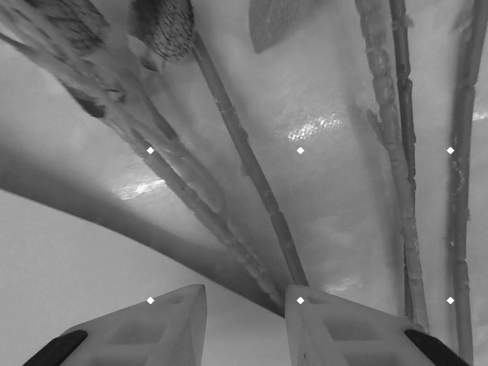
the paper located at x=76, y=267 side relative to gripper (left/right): Left
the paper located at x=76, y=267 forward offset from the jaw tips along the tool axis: 3.1 centimeters
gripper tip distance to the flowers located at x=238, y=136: 5.6 centimeters
